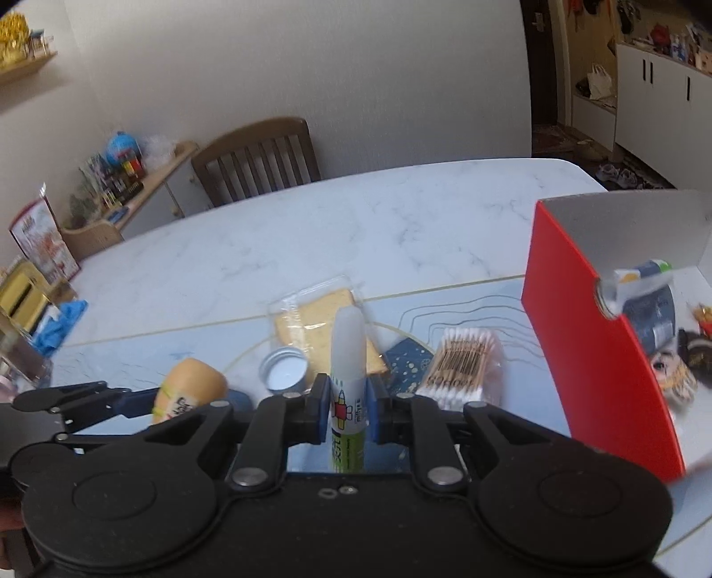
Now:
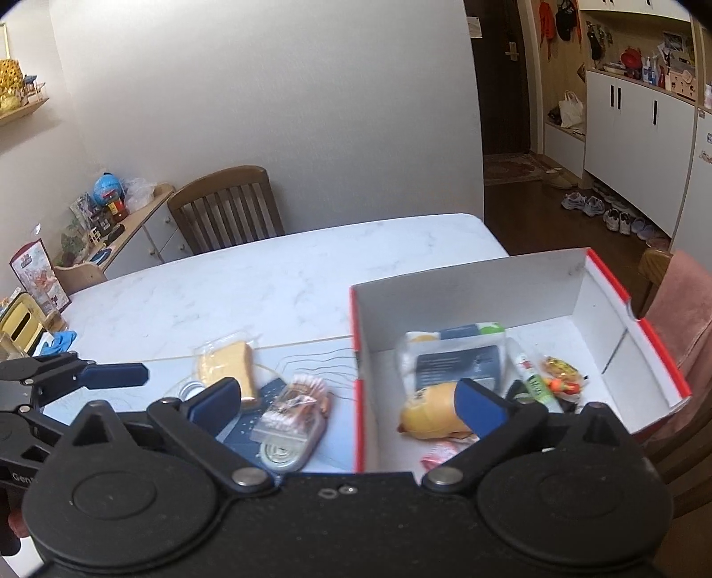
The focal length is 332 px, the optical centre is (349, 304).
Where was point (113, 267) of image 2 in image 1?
[131, 227]
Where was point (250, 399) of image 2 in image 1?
[381, 371]
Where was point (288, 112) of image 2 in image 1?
[329, 61]
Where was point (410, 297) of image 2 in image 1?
[591, 224]
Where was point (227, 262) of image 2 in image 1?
[289, 204]
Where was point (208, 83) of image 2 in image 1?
[239, 31]
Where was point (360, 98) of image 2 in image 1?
[408, 49]
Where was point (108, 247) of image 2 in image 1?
[125, 206]
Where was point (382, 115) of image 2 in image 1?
[431, 68]
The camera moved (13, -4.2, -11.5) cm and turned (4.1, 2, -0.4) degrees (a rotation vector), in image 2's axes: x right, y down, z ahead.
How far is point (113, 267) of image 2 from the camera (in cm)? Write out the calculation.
In image 1: (131, 227)
Lens distortion: too large to triangulate
Estimated depth ≈ 82.1 cm
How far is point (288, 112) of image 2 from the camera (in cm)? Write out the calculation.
In image 1: (329, 61)
Lens distortion: too large to triangulate
Estimated depth ≈ 104.8 cm
